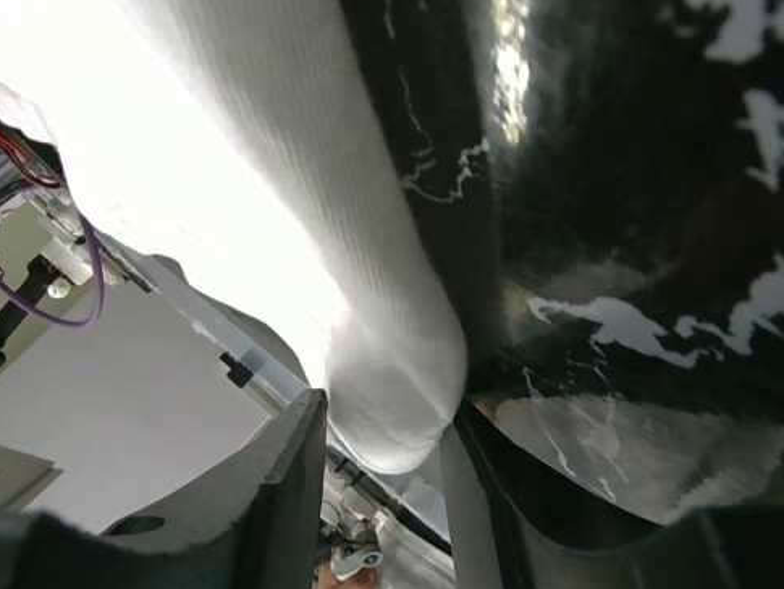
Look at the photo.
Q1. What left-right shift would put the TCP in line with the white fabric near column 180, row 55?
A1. Left 2 cm.

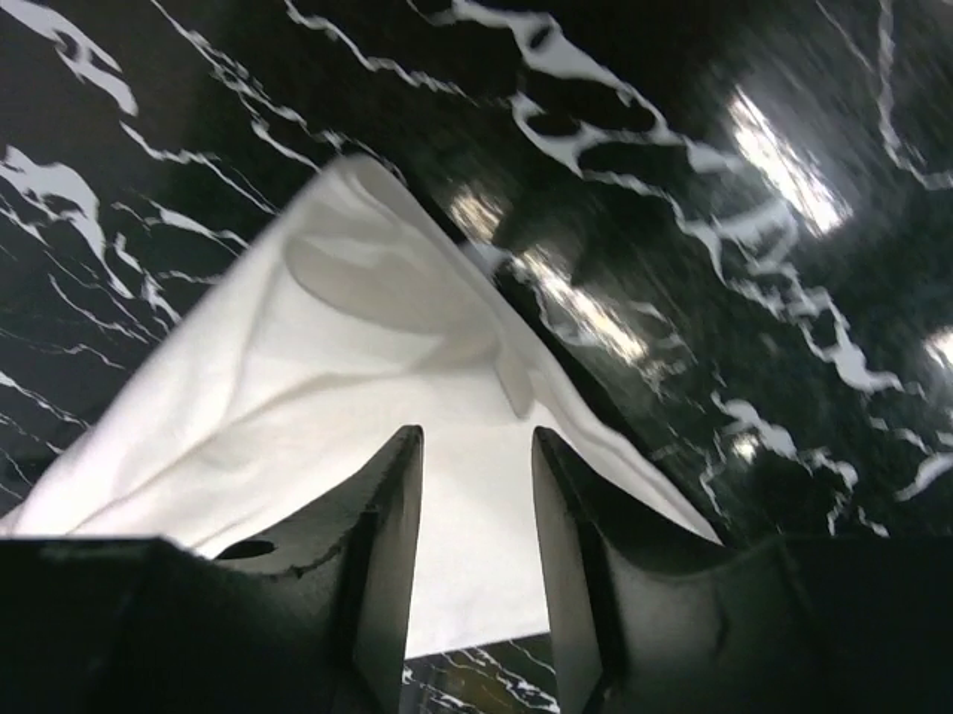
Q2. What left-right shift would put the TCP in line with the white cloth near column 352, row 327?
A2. Left 4 cm.

